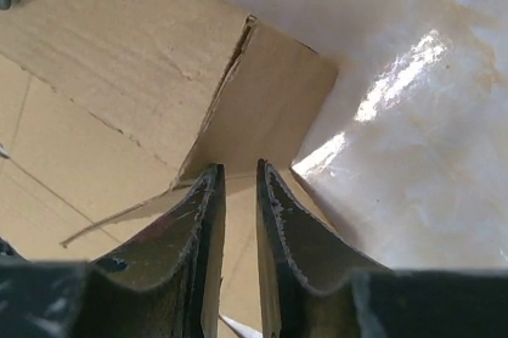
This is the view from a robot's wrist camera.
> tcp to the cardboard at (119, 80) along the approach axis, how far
2.0 cm
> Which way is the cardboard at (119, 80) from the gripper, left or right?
left
